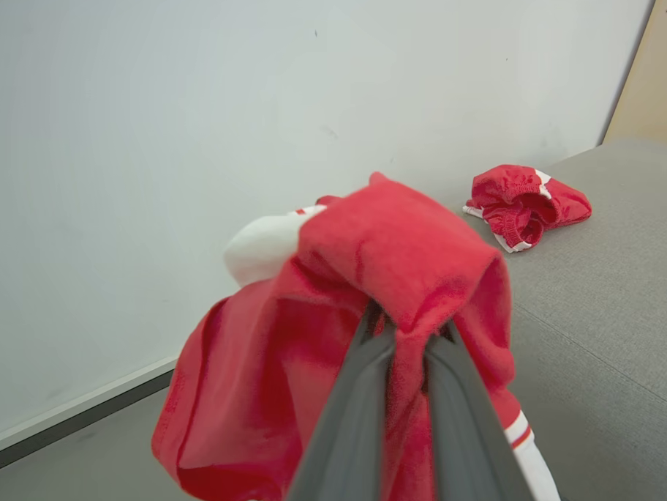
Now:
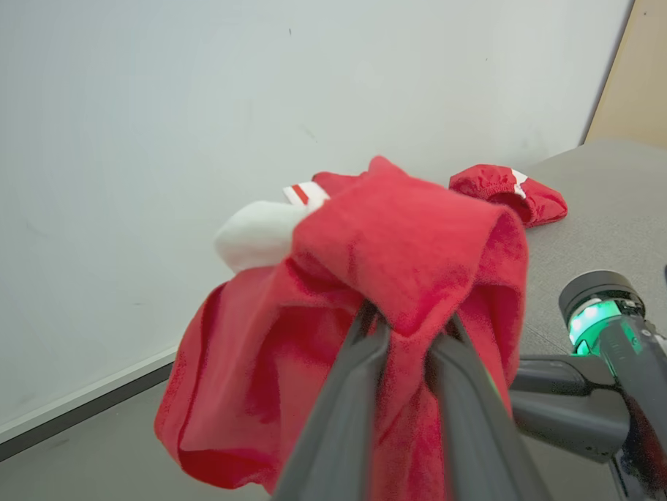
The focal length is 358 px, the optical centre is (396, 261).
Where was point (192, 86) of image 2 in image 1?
[220, 88]
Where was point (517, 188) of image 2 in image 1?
[542, 189]
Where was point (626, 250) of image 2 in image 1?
[652, 252]
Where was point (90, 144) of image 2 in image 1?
[121, 145]
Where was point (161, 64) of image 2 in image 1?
[190, 65]
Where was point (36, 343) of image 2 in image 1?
[67, 339]
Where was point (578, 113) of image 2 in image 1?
[597, 111]
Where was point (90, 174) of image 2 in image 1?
[121, 174]
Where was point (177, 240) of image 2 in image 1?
[202, 239]
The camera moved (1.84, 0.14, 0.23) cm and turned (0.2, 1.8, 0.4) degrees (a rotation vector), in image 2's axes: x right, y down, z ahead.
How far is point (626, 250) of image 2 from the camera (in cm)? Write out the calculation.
Match in image 1: (652, 252)
Lens distortion: small
With the camera's turn undone = (652, 252) rotated by (-0.2, -1.8, -0.4) degrees = (635, 252)
Parallax in x = 635 - 626 = 9 px, too small to triangulate
Estimated depth ≈ 55.3 cm
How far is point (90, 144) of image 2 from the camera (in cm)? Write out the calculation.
Match in image 1: (121, 145)
Lens distortion: too large to triangulate
Estimated depth ≈ 46.7 cm
